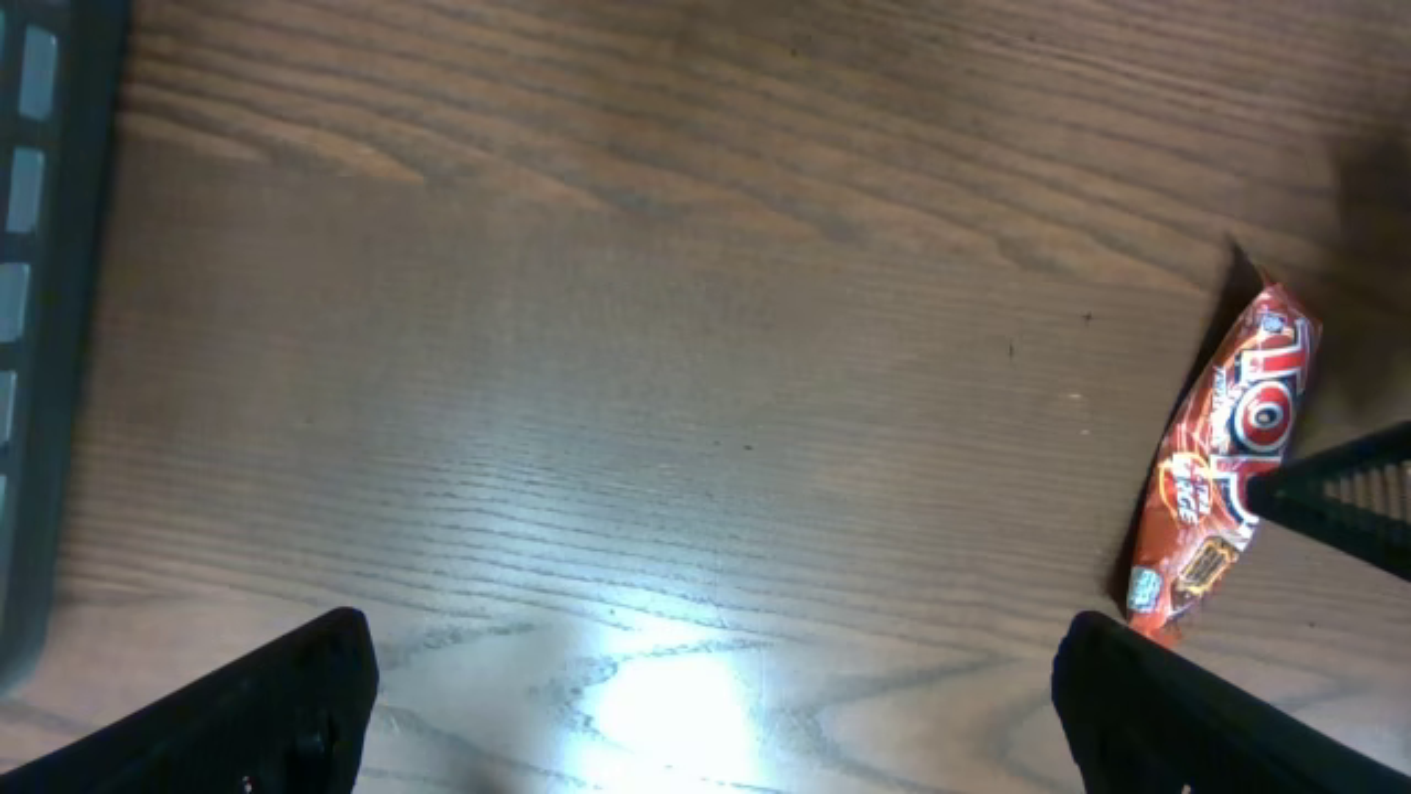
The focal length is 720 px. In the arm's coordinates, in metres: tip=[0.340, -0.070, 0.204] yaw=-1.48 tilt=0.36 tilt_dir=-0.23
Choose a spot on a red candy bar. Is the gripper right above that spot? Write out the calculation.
Red candy bar: at (1231, 426)
Spot straight below the gripper: (649, 421)
Gap right in the image ≈ 0.261 m
Gap up in the image ≈ -0.002 m
Image right, in the arm's axes = (cos(yaw), sin(yaw)) = (cos(-1.48), sin(-1.48)) = (0.091, -0.996)
Image up, in the arm's axes = (-sin(yaw), cos(yaw)) = (0.996, 0.091)
Move = gap right × image right + gap up × image up = 0.261 × (0.091, -0.996) + (-0.002) × (0.996, 0.091) = (0.022, -0.260) m
Goal = tip + move = (0.340, -0.070) + (0.022, -0.260) = (0.362, -0.330) m
Distance to move = √(0.022² + (-0.260)²) = 0.261 m
Lined up (within 0.02 m)? 0.261 ≥ 0.02, so no
